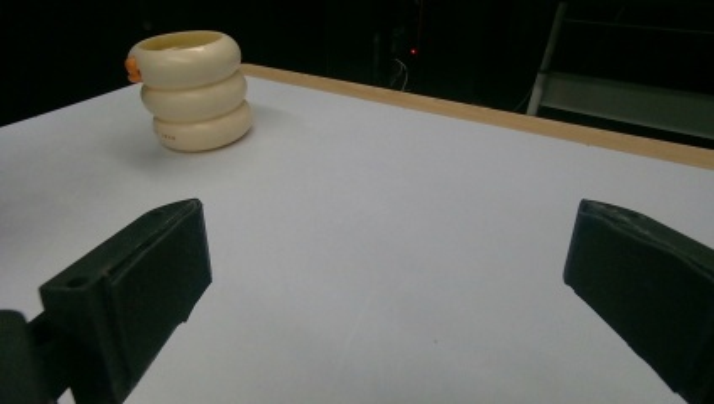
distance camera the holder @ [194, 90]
33.3 cm.

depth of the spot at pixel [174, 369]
18.6 cm.

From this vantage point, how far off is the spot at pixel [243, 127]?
38.1 cm.

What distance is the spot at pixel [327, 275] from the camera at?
23.4 cm.

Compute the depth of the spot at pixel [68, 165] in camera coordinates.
35.4 cm.

